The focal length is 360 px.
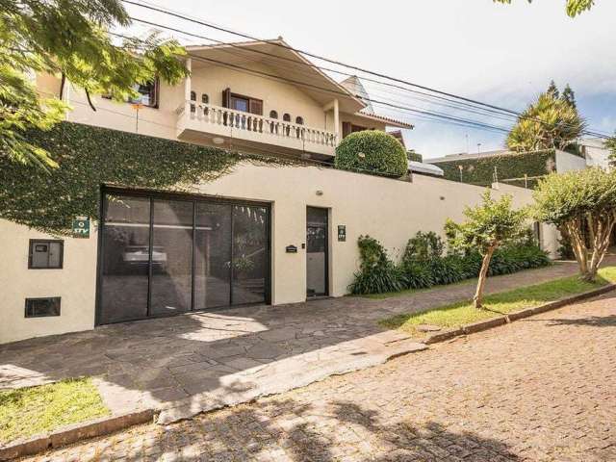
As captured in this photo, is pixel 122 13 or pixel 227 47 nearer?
pixel 122 13

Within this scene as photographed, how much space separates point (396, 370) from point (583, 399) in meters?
2.01

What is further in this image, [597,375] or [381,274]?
[381,274]

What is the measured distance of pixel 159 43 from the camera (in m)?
3.77

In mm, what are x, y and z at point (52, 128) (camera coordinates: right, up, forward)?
(-4767, 1912, 6664)

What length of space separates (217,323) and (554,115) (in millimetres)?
25688

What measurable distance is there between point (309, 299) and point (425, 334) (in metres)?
4.50

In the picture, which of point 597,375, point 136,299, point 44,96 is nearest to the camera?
point 597,375

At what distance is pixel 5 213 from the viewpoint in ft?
20.5

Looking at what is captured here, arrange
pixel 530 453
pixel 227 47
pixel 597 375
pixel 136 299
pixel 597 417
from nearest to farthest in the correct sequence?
pixel 530 453
pixel 597 417
pixel 597 375
pixel 136 299
pixel 227 47

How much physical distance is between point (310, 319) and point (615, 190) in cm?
920

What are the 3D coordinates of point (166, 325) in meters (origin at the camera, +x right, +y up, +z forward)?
(-2.85, -1.92, 7.22)

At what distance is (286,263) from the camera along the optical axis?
983 centimetres

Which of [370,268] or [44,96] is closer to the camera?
[44,96]

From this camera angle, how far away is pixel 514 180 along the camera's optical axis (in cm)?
2197

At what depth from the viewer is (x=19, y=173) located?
20.8 feet

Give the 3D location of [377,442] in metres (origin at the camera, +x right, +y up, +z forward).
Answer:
(0.58, -1.77, 2.99)

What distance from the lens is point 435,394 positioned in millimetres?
3957

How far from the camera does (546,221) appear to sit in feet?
35.7

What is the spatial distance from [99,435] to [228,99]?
1331 centimetres

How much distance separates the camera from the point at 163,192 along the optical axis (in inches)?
318

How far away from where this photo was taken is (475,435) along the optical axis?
3066 mm

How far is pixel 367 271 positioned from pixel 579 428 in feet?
26.7
